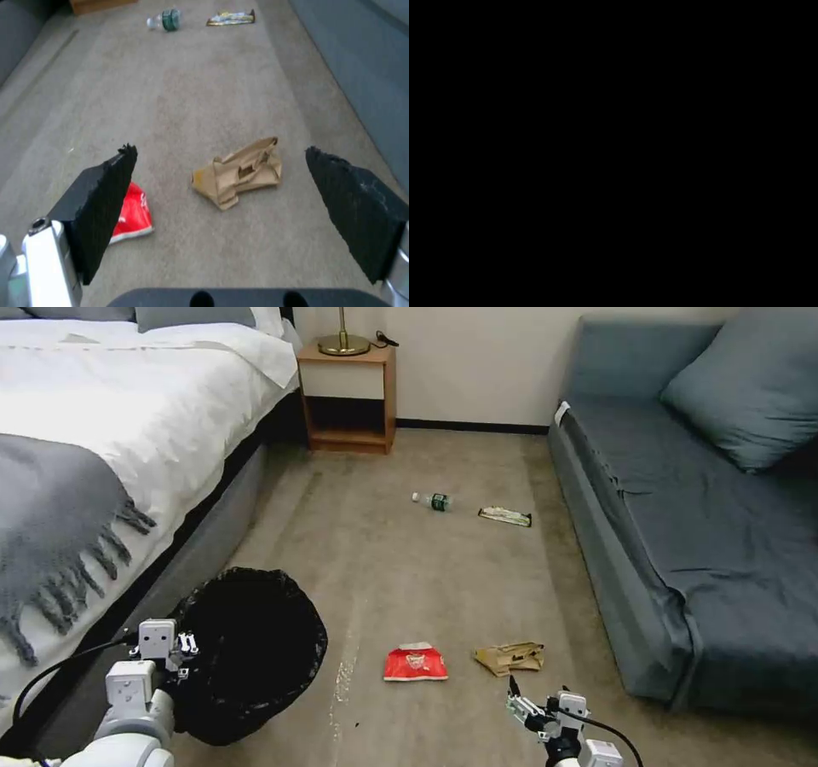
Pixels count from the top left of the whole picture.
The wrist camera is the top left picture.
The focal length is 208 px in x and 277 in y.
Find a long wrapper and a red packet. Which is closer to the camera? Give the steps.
Long wrapper: pixel (231, 17), depth ≈ 87.3 cm
Red packet: pixel (133, 213), depth ≈ 38.4 cm
Depths: 38.4 < 87.3
Closer to the camera: red packet
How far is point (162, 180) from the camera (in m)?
0.459
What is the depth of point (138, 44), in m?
0.891
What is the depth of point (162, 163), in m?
0.490
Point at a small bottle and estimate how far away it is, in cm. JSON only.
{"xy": [164, 20], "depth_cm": 87.9}
